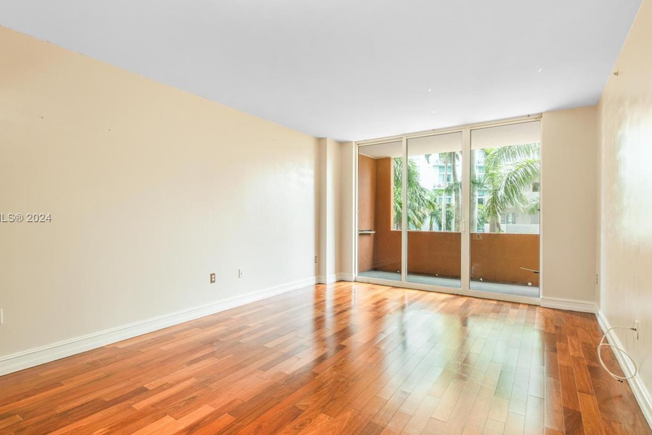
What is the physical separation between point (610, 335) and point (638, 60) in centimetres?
228

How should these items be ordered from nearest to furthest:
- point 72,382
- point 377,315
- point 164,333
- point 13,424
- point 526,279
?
point 13,424 < point 72,382 < point 164,333 < point 377,315 < point 526,279

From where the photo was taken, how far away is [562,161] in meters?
4.47

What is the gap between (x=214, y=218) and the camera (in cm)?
400

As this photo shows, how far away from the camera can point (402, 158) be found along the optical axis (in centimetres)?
584

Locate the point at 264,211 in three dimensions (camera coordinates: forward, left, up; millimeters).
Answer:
(4822, 914, 81)

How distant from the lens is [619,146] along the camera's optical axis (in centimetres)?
299

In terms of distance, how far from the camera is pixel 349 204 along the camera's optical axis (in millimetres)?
6273

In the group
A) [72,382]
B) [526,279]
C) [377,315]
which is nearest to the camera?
[72,382]

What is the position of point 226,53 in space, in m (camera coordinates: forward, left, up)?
(2.80, 0.87, 1.40)

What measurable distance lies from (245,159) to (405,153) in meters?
2.81

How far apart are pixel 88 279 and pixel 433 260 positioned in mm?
4752

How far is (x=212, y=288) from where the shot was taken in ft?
13.0

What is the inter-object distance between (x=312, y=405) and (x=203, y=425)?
65 centimetres

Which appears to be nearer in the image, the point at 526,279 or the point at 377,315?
the point at 377,315

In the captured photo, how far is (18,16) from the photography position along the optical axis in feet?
7.26

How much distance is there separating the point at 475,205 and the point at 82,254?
5.01 meters

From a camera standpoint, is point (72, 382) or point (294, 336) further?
point (294, 336)

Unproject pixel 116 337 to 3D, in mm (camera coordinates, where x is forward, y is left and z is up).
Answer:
(2976, 1973, -1119)

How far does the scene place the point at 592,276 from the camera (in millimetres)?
4323

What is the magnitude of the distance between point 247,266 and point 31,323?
7.84 ft

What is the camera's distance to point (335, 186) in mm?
6271
